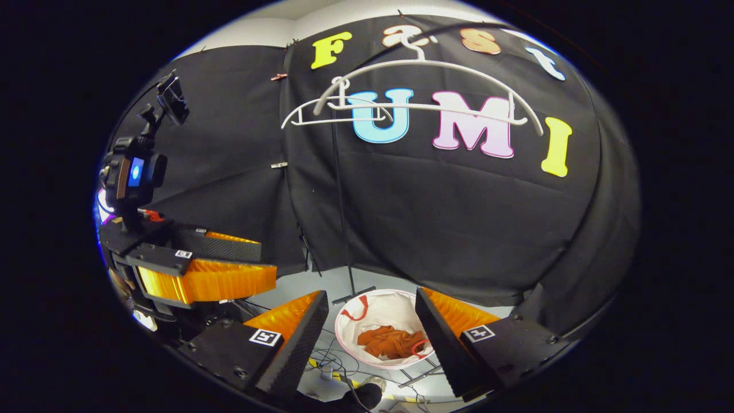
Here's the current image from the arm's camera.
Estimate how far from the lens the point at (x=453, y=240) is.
Looks like 0.867 m.

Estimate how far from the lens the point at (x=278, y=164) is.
Looks like 0.965 m.

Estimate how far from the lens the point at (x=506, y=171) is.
Looks like 0.582 m.

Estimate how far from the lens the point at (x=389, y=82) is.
Looks like 0.615 m.

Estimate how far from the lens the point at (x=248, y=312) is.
Looks like 0.595 m.

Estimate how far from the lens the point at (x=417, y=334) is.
Looks like 0.691 m.

